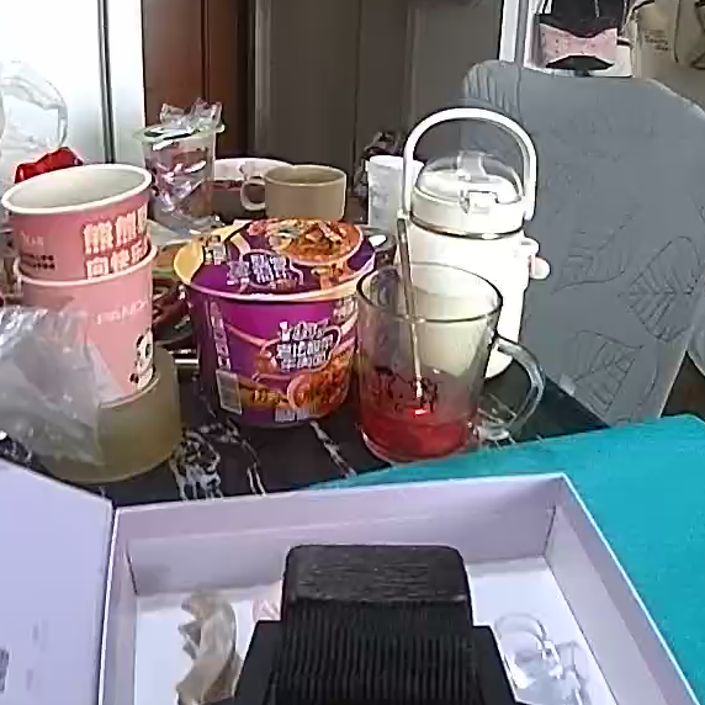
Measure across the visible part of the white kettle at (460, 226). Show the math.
Real size ≈ 8.0 cm
Edges: (409, 232), (528, 219)
Size in the image = √((528 - 409)² + (232 - 219)²) = 120 px
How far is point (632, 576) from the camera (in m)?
0.371
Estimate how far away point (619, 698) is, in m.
0.300
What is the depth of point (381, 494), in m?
0.340
